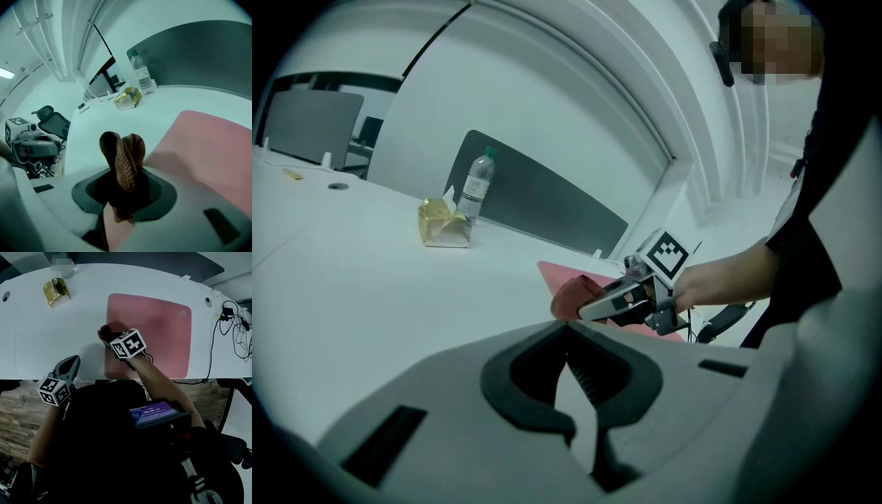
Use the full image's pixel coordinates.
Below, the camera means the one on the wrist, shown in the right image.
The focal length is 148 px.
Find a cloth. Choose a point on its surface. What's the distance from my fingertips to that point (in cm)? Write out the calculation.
Where the fingertips would meet: at (577, 318), depth ≈ 11.0 cm
Cloth: at (574, 292), depth ≈ 22.3 cm
Forward = object depth - fingertip depth = 22.3 - 11.0 = 11.3 cm
Right of the fingertips ≈ 0.2 cm
Down from the fingertips ≈ 1.2 cm
Total distance = sqrt(forward^2 + right^2 + down^2) = sqrt(11.3^2 + 0.2^2 + 1.2^2) = 11.4 cm
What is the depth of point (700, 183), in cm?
115.7
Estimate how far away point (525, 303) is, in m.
0.241
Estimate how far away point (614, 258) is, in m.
1.295
